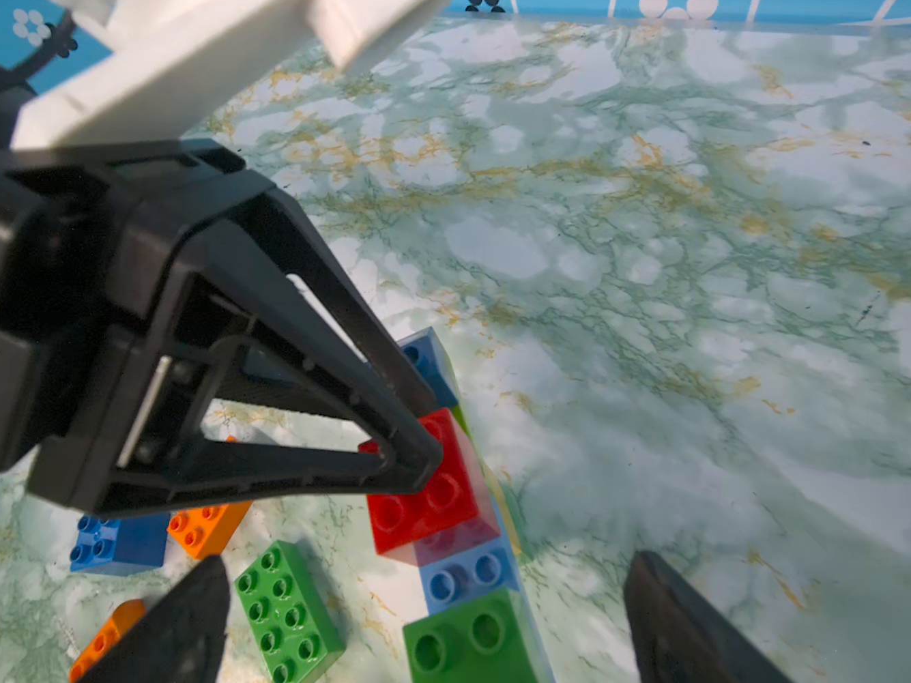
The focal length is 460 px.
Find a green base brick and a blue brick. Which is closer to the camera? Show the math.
Green base brick: at (296, 636), depth ~ 23.1 cm
Blue brick: at (119, 545), depth ~ 27.0 cm
Depths: 23.1 < 27.0
Closer: green base brick
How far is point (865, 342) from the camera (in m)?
0.23
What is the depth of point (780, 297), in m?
0.26
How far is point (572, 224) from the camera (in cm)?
32.0
